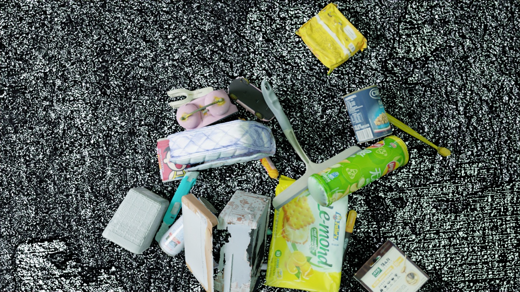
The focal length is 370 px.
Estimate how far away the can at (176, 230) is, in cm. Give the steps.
Edges: (209, 202), (164, 252)
Actual size ≈ 14.8 cm
Size in pixels = √((209 - 164)² + (252 - 202)²) = 67 px
Distance = focal length × actual size / size in pixels = 370 × 14.8 / 67 = 81.7 cm
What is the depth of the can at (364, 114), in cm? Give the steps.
Edges: (359, 90), (376, 139)
Actual size ≈ 11.2 cm
Size in pixels = √((376 - 359)² + (139 - 90)²) = 52 px
Distance = focal length × actual size / size in pixels = 370 × 11.2 / 52 = 79.7 cm
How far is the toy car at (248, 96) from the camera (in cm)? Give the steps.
Edges: (230, 83), (274, 116)
Actual size ≈ 12.4 cm
Size in pixels = √((274 - 230)² + (116 - 83)²) = 55 px
Distance = focal length × actual size / size in pixels = 370 × 12.4 / 55 = 83.4 cm
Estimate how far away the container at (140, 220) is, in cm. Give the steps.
Edges: (152, 191), (121, 247)
Actual size ≈ 13.6 cm
Size in pixels = √((152 - 121)² + (247 - 191)²) = 64 px
Distance = focal length × actual size / size in pixels = 370 × 13.6 / 64 = 78.6 cm
